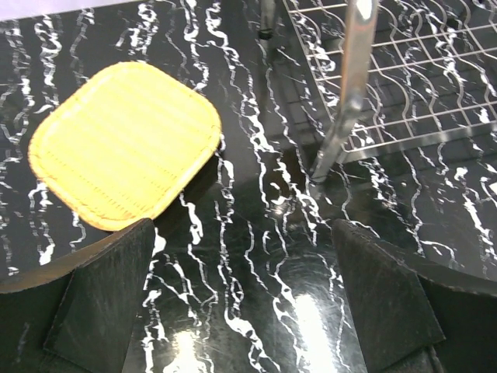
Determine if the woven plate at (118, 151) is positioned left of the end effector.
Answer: yes
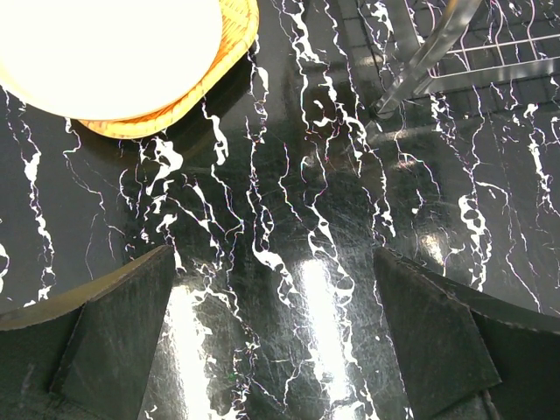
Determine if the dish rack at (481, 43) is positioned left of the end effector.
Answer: no
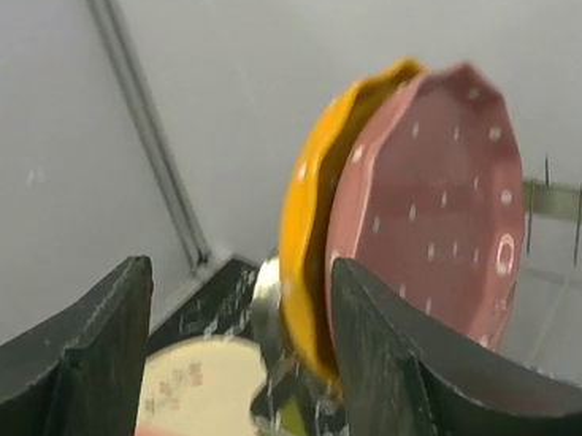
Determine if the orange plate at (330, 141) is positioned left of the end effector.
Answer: no
